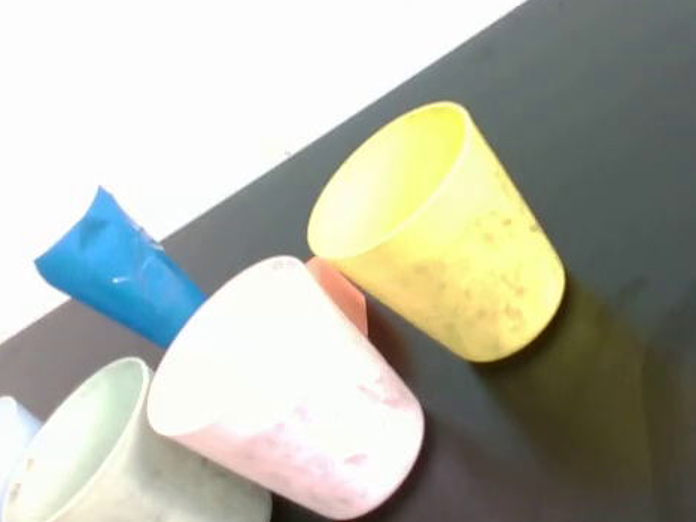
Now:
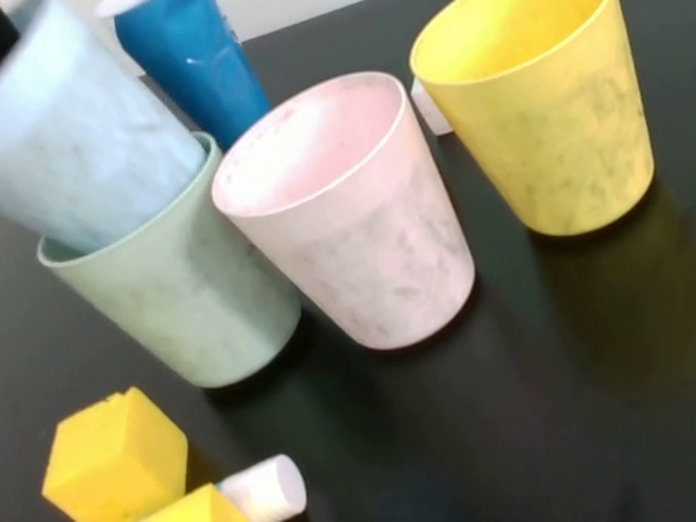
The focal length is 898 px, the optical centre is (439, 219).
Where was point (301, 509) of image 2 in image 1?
out of view
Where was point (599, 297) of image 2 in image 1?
[541, 414]
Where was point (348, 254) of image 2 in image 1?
[288, 441]
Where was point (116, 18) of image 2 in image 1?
[37, 261]
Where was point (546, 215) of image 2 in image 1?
[474, 345]
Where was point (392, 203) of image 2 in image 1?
[317, 381]
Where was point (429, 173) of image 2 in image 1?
[351, 338]
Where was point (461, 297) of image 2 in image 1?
[415, 445]
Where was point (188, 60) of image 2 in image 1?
[114, 280]
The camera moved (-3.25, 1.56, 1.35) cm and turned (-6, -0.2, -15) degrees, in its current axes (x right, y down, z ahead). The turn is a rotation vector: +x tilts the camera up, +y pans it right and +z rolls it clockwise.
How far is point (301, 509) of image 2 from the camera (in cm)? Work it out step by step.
Match in image 1: out of view, so can't triangulate
Depth ≈ 29.3 cm
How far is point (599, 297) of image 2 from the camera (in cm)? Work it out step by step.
Match in image 1: (541, 414)
Lens distortion: small
With the camera's turn undone = (541, 414) rotated by (6, 0.2, 15) degrees = (501, 338)
Disparity in x = 501 − 599 = -98 px
Pixels from centre = 501 − 439 = 62 px
Depth = (focal length × move right − pixels from centre × move ahead) ÷ disparity = (898 × (-3.25) − 62 × 1.35) ÷ (-98) = (-2918.5 − 83.7) ÷ (-98) = -3002.2 ÷ (-98) = 30.6 cm
